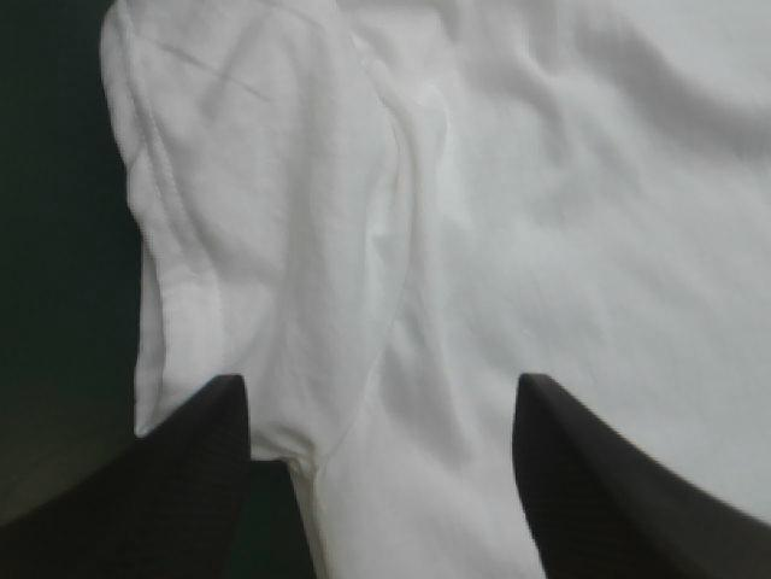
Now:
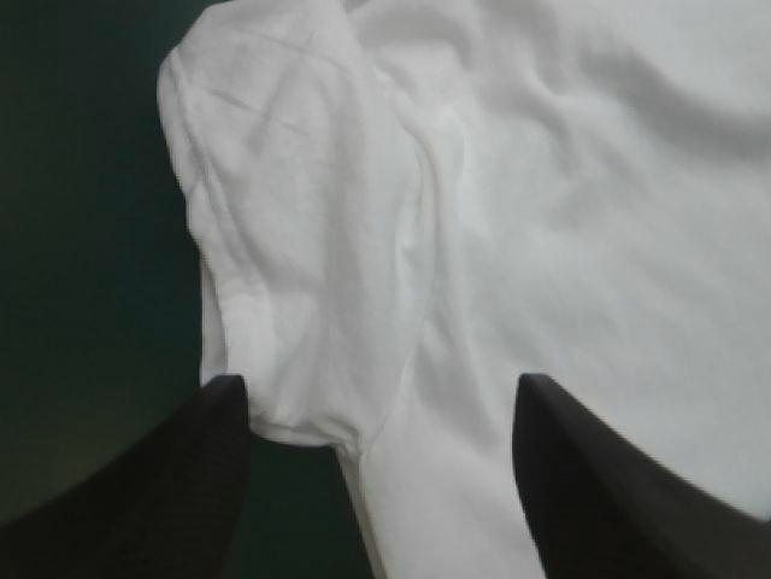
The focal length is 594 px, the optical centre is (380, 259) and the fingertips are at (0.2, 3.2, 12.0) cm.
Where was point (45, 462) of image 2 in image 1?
out of view
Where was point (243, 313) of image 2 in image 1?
[188, 305]
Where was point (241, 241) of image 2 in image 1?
[189, 221]
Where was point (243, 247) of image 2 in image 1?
[192, 228]
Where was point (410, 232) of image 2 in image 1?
[383, 219]
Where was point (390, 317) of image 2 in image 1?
[357, 315]
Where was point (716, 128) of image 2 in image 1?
[716, 121]
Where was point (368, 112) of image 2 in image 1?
[341, 77]
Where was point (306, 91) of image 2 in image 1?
[271, 48]
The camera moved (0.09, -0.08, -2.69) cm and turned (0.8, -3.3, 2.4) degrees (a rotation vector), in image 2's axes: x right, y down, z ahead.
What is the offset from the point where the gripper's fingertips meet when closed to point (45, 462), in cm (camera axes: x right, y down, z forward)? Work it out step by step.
Same point in image 1: out of view, so can't triangulate
Estimated depth ≈ 22.9 cm
Right of the camera ≈ -12.8 cm
Down from the camera ≈ 7.7 cm
From the fingertips = (right, down, depth) − fingertips = (-12.8, 7.7, 22.9) − (0.2, 3.2, 12.0) = (-13.0, 4.5, 10.9) cm
Between the fingers? no
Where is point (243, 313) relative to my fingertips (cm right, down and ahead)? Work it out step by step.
Same point in image 1: (188, 305)
Lens distortion: small
With the camera's turn undone = (188, 305) rotated by (-0.8, 3.3, -2.4) degrees = (227, 320)
Shift in x = 227 − 243 = -16 px
Pixels from centre = 227 − 380 = -153 px
Depth = (focal length × move right − pixels from centre × move ahead) / shift = (594 × 0.09 − (-153) × (-2.69)) / (-16) = (53.46 − 411.57) / (-16) = -358.11 / (-16) = 22.4 cm
Right of the camera = (x − centre x) × depth / focal length = (243 − 380) × 22.4 / 594 = -5.2 cm
Down from the camera = (y − centre y) × depth / focal length = (313 − 259) × 22.4 / 594 = 2.0 cm
From the fingertips = (right, down, depth) − fingertips = (-5.2, 2.0, 22.4) − (0.2, 3.2, 12.0) = (-5.4, -1.2, 10.4) cm
Between the fingers? no
